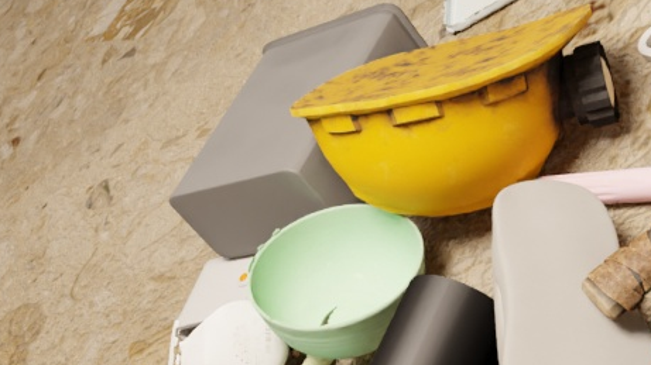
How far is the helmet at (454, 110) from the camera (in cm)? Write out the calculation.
Edge pixels: (321, 153), (611, 77)
Real span ≈ 24.6 cm
Span in the image = √((611 − 321)² + (153 − 77)²) = 300 px
Focal length ≈ 1300 px
Depth = focal length × real span ÷ span in the image = 1300 × 24.6 ÷ 300 = 106.6 cm
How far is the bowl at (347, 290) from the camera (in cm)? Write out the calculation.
Edge pixels: (247, 272), (422, 272)
Real span ≈ 14.5 cm
Span in the image = 422 − 247 = 175 px
Depth = focal length × real span ÷ span in the image = 1300 × 14.5 ÷ 175 = 107.7 cm
